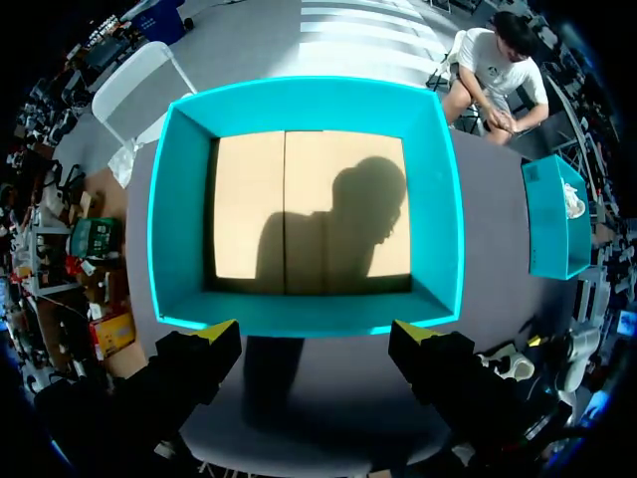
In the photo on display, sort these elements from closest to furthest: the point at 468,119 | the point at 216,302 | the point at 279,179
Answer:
the point at 216,302, the point at 279,179, the point at 468,119

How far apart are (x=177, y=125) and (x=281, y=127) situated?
0.568 feet

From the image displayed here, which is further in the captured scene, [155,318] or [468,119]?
[468,119]

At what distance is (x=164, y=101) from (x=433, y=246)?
2.030 meters

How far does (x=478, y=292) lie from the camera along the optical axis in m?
0.342

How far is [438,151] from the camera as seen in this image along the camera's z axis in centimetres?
22.3

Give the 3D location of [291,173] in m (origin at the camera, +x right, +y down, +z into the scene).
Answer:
(-0.042, -0.115, 0.332)

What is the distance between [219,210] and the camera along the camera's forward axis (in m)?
0.330

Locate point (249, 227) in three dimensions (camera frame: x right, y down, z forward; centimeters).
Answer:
(-10.9, -2.6, 33.1)

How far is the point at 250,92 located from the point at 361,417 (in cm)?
62.5

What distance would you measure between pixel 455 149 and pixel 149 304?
0.727 m

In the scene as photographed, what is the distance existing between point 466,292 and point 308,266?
0.324m

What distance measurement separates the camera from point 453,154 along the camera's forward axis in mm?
201

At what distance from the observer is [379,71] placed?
1.120 metres

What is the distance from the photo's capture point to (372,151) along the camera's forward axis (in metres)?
0.333

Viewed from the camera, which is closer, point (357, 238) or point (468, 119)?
point (357, 238)

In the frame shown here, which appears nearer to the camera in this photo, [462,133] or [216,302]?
[216,302]

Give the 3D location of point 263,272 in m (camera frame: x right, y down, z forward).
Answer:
(-0.086, 0.046, 0.331)

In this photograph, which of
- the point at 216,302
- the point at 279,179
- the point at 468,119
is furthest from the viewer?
the point at 468,119

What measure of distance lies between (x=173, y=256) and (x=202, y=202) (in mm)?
119

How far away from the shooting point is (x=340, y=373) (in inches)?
13.38

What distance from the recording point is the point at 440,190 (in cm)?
23.3

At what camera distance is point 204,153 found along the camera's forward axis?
1.023 feet
